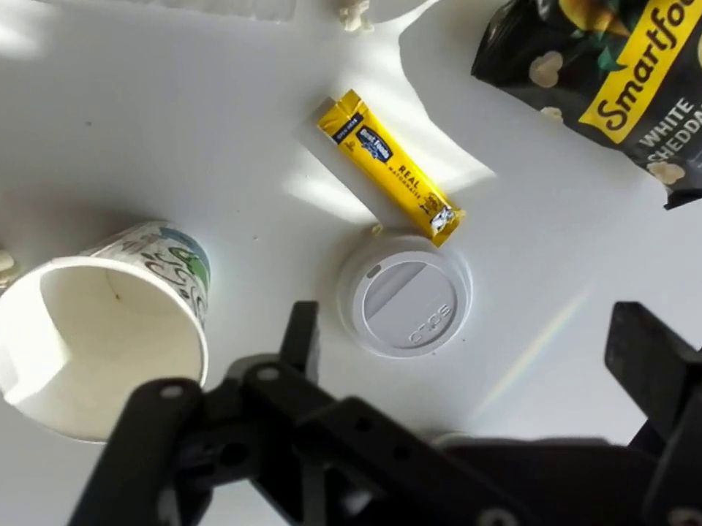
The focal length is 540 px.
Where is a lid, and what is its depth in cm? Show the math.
Pixel: (404, 298)
Edges: (339, 296), (470, 296)
Size in the image = 470 - 339 = 131 px
Real size ≈ 8.8 cm
Depth = focal length * real size / size in the image = 540 * 8.8 / 131 = 36.3 cm
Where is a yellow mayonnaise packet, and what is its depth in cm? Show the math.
Pixel: (349, 123)
Edges: (334, 106), (454, 230)
Size in the image = sqrt((454 - 334)^2 + (230 - 106)^2) = 173 px
Real size ≈ 10.6 cm
Depth = focal length * real size / size in the image = 540 * 10.6 / 173 = 33.1 cm
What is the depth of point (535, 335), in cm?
38.3
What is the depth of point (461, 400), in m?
0.39
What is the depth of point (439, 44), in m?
0.31
